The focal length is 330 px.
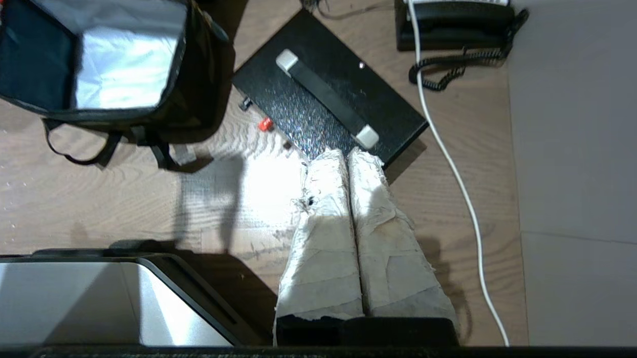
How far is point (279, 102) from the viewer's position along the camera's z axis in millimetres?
512

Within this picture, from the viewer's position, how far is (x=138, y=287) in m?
0.387

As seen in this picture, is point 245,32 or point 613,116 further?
point 245,32

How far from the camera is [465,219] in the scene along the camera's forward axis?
24.96 inches

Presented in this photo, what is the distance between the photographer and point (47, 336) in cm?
40.2

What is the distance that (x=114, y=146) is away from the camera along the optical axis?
2.149ft

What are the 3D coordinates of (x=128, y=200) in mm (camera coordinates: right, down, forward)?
(-381, 43, 656)

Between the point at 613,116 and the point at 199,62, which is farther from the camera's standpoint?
the point at 199,62

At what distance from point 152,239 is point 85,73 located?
378mm

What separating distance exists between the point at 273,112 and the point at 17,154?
1.843ft

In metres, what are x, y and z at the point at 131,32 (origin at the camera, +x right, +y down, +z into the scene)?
(-0.384, -0.300, 0.670)

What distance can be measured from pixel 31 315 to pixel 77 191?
1.064 ft

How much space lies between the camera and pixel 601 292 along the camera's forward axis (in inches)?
16.81

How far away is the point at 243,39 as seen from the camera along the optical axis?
0.676 m

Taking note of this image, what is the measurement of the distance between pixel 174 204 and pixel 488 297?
0.637m

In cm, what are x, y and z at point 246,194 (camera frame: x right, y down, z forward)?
(-14.3, 3.1, 65.3)

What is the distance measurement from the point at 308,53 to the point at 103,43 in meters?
0.475

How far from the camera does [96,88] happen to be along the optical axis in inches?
26.90

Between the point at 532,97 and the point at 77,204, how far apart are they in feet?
2.905

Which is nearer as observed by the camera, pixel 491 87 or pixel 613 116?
pixel 613 116

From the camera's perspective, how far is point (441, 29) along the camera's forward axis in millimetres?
615
